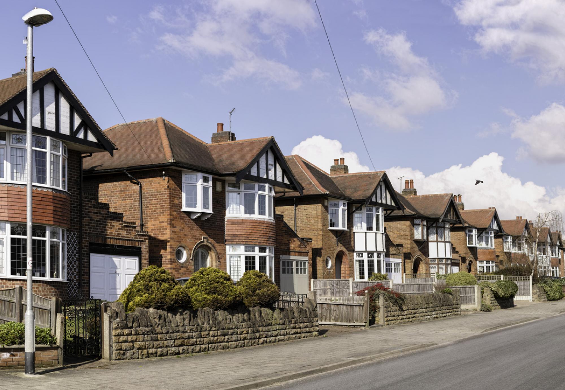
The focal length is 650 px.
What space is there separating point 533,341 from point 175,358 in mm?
10964

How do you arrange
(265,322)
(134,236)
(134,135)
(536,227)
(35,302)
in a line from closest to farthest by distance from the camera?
(35,302) → (265,322) → (134,236) → (134,135) → (536,227)

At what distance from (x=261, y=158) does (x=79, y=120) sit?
34.0 feet

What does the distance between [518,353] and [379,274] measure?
995 inches

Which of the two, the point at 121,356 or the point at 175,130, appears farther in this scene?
the point at 175,130

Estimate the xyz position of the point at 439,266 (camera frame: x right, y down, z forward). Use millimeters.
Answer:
(13536, 6128, 55656)

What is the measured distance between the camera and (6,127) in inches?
773

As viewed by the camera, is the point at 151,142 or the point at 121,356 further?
the point at 151,142

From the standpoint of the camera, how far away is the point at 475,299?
118 feet

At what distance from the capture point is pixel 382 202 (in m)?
43.8

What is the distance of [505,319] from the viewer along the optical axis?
3023 cm

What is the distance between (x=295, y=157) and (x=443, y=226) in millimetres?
19914

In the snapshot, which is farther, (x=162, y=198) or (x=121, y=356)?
(x=162, y=198)

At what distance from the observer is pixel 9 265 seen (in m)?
19.5

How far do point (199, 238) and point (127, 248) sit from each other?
4.27m

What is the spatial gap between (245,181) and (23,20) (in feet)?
57.8

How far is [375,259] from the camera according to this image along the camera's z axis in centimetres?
4269

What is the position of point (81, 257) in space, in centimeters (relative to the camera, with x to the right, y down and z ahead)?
(-704, 220, 2256)

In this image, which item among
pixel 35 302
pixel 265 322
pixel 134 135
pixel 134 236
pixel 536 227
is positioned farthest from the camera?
pixel 536 227

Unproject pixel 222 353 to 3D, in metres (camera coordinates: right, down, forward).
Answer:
(-1.59, 4.19, 17.06)

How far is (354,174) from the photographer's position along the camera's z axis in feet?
145

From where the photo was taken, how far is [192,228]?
27.9m

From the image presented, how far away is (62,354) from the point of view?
1391cm
